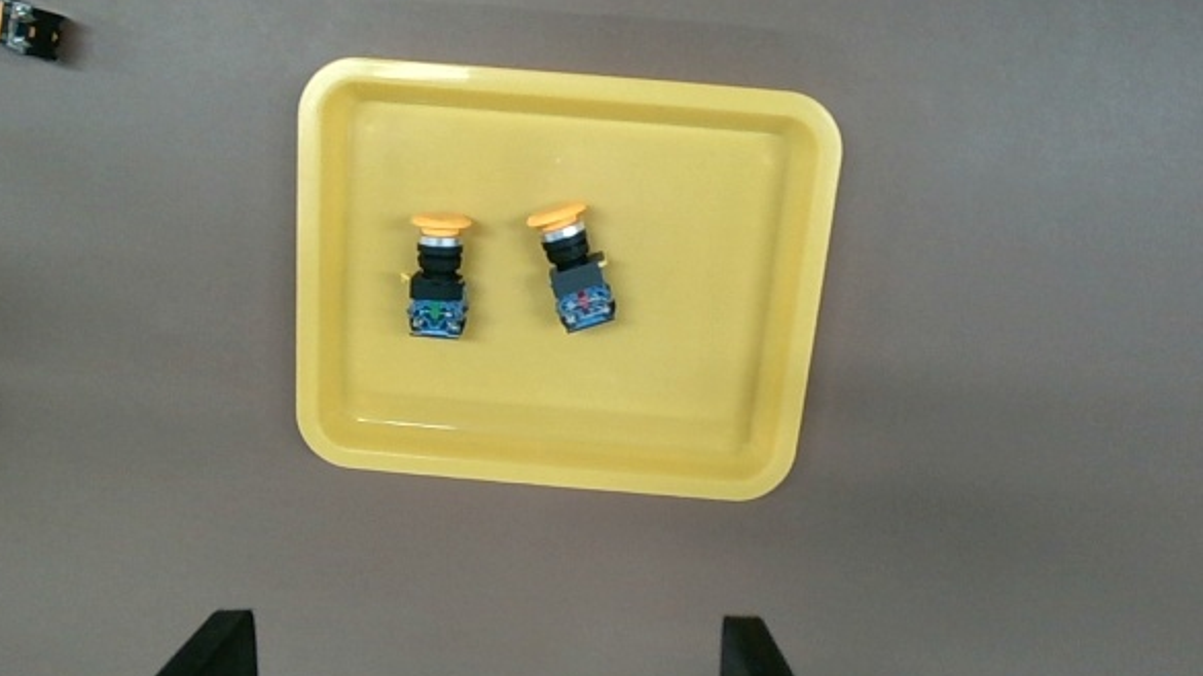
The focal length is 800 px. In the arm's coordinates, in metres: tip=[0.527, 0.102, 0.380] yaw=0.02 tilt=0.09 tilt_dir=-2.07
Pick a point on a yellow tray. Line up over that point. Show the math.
Yellow tray: pixel (566, 87)
Going straight down, the gripper lands at: (554, 325)
Error right in the picture: about 0.010 m
Error up in the picture: about 0.150 m
Picture right, in the arm's axes = (cos(yaw), sin(yaw)) = (cos(0.02), sin(0.02)) = (1.000, 0.020)
Picture up, in the arm's axes = (-sin(yaw), cos(yaw)) = (-0.020, 1.000)
Move = error right * picture right + error up * picture up = 0.010 * (1.000, 0.020) + 0.150 * (-0.020, 1.000) = (0.007, 0.150) m
Target = tip + move = (0.527, 0.102) + (0.007, 0.150) = (0.534, 0.252) m
Length of the move = sqrt(0.007^2 + 0.150^2) = 0.150 m
Already lined up (within 0.02 m)? 0.150 >= 0.02, so no
